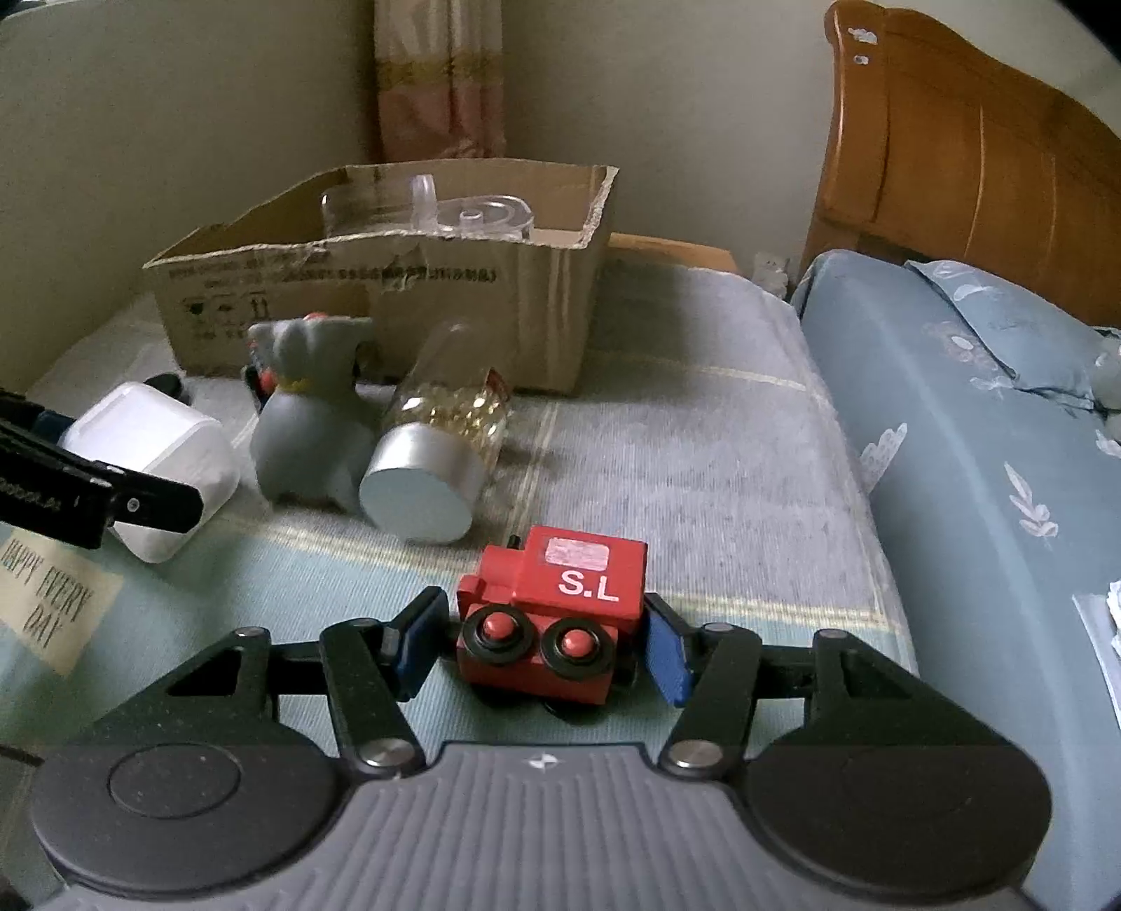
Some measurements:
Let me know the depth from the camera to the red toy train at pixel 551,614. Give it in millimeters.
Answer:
Roughly 124mm.
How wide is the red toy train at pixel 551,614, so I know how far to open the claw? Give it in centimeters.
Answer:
My estimate is 4.5cm.
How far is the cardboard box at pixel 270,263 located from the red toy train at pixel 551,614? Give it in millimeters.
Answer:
The distance is about 208mm.
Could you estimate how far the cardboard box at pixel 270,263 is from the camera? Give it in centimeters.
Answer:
Somewhere near 21.0cm.
